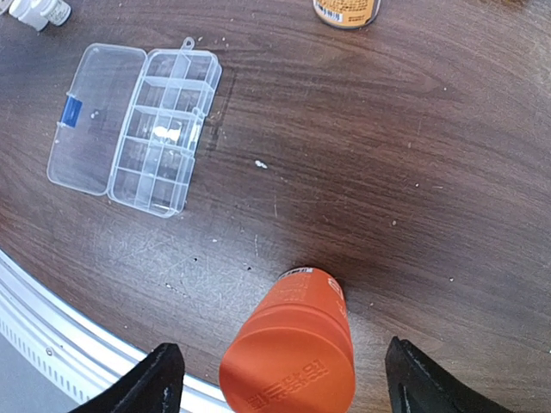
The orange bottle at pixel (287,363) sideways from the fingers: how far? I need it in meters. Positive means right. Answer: +0.001
